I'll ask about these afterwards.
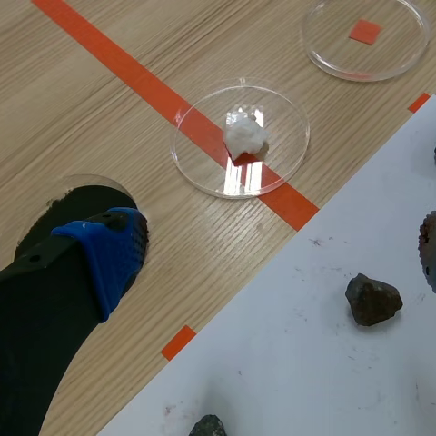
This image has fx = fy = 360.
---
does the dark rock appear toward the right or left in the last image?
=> right
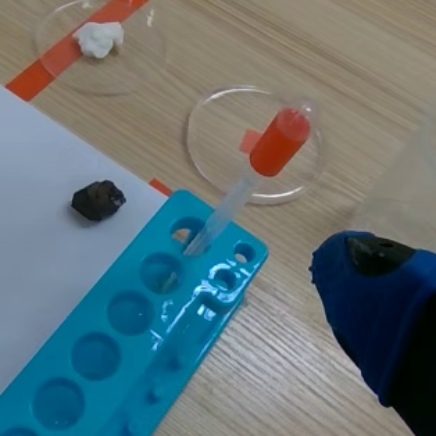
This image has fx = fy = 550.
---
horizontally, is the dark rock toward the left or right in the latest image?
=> left
